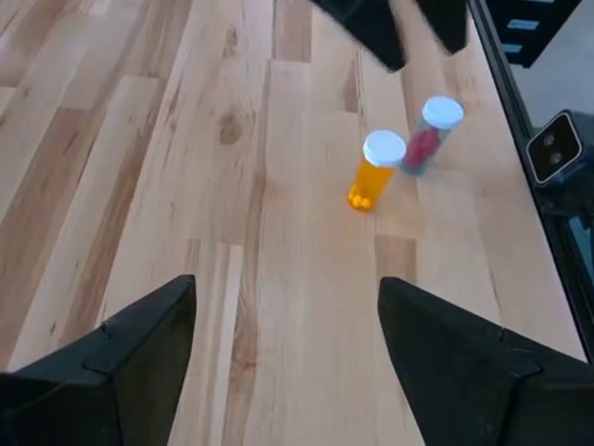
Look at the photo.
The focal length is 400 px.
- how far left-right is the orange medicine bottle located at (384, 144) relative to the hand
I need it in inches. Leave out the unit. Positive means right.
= +2.8
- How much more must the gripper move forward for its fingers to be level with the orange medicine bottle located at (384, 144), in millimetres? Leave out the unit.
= 168
